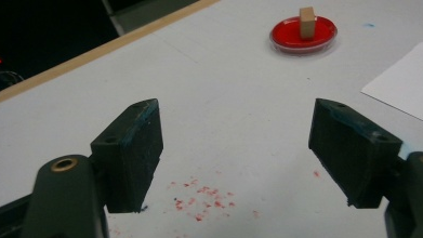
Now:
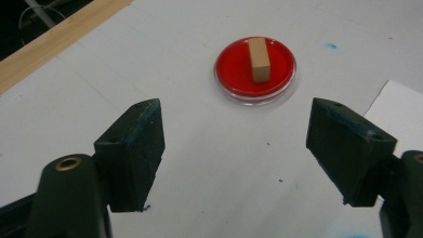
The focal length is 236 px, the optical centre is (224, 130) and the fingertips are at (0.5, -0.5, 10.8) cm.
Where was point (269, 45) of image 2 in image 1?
[317, 21]
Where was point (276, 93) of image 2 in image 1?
[318, 46]
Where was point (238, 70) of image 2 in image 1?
[289, 34]
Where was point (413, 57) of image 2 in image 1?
out of view
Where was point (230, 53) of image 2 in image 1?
[285, 24]
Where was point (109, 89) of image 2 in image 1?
[187, 49]
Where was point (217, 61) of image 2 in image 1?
[274, 28]
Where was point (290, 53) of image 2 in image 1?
[333, 25]
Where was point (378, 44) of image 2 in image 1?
[412, 23]
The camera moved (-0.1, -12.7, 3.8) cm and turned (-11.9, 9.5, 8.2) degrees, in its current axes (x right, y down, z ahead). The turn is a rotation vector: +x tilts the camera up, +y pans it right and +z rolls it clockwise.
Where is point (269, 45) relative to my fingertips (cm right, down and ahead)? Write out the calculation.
Same point in image 1: (317, 21)
Lens distortion: small
Corrected for the turn = (317, 21) rotated by (11.9, -9.5, -8.2) degrees = (262, -49)
Disparity in y = -49 - 45 = -94 px
Pixels from centre = -49 - 130 = -179 px
Depth = (focal length · move down - pixels from centre · move ahead) / disparity = (236 · (-12.7) - (-179) · 3.8) / (-94) = (-2997.2 - (-680.2)) / (-94) = -2317 / (-94) = 24.6 cm
Right of the camera = (x - centre x) · depth / focal length = (269 - 224) · 24.6 / 236 = 4.7 cm
Down from the camera = (y - centre y) · depth / focal length = (45 - 130) · 24.6 / 236 = -8.9 cm
Offset = (right, down, depth) - fingertips = (4.7, -8.9, 24.6) - (0.5, -0.5, 10.8) = (4.2, -8.4, 13.8) cm
Would closing now pinch that exact spot? no
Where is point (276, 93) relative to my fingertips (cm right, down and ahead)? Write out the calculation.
Same point in image 1: (318, 46)
Lens distortion: small
Corrected for the turn = (318, 46) rotated by (11.9, -9.5, -8.2) degrees = (266, -20)
Disparity in y = -20 - 93 = -113 px
Pixels from centre = -20 - 130 = -150 px
Depth = (focal length · move down - pixels from centre · move ahead) / disparity = (236 · (-12.7) - (-150) · 3.8) / (-113) = (-2997.2 - (-570)) / (-113) = -2427.2 / (-113) = 21.5 cm
Right of the camera = (x - centre x) · depth / focal length = (276 - 224) · 21.5 / 236 = 4.7 cm
Down from the camera = (y - centre y) · depth / focal length = (93 - 130) · 21.5 / 236 = -3.4 cm
Offset = (right, down, depth) - fingertips = (4.7, -3.4, 21.5) - (0.5, -0.5, 10.8) = (4.2, -2.9, 10.7) cm
Would closing now pinch that exact spot? no
